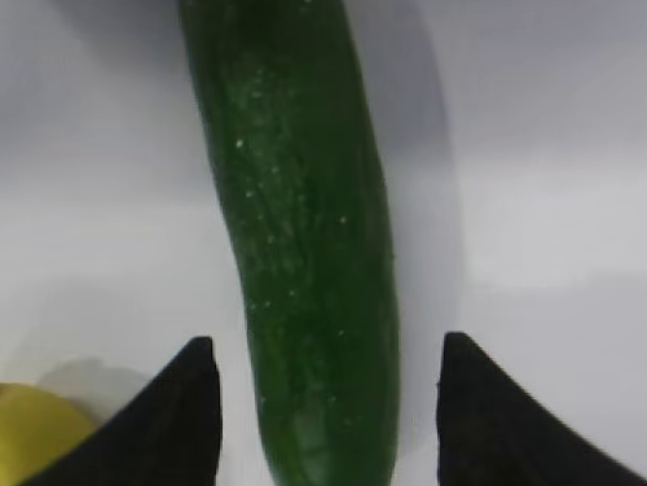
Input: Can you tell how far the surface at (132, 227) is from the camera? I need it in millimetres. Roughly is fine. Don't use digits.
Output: One hundred eighty-five millimetres.
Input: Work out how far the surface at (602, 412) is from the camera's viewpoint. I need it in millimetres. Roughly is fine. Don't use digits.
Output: One hundred ninety-two millimetres.
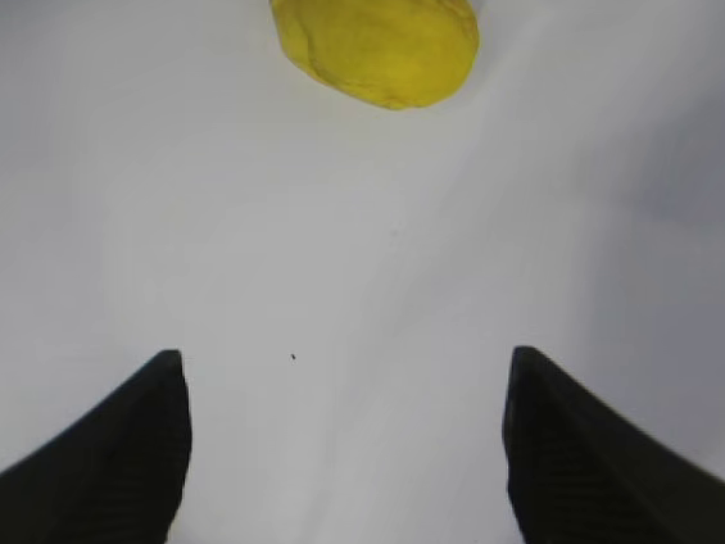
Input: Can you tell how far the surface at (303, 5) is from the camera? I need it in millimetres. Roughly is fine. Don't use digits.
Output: One hundred eighty-eight millimetres.
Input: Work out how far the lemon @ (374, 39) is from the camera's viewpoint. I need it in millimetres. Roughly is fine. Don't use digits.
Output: One hundred eighty-six millimetres.
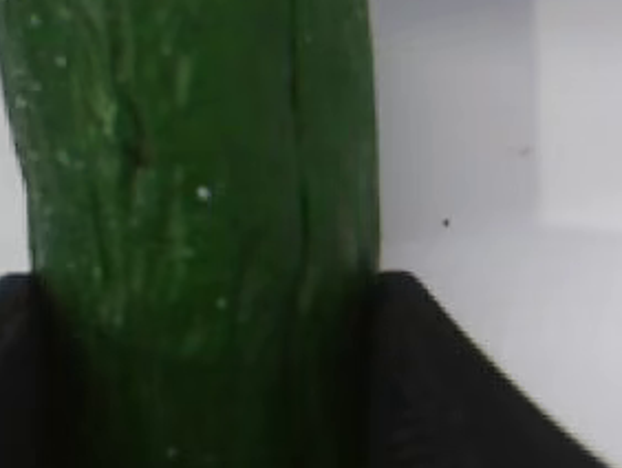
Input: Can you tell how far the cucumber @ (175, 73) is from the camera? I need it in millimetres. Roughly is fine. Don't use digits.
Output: Ninety-six millimetres.
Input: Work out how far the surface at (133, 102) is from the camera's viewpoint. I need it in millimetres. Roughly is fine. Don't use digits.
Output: Ninety-seven millimetres.
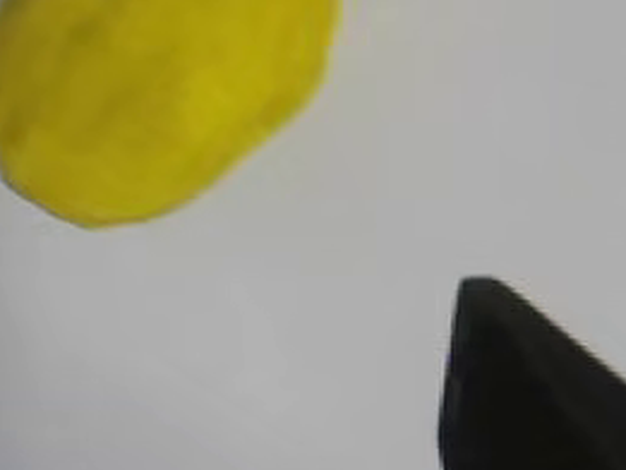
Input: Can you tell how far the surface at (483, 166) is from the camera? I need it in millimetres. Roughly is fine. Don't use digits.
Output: Two hundred twelve millimetres.
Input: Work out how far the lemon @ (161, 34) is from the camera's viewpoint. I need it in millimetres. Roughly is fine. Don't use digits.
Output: One hundred sixty-two millimetres.
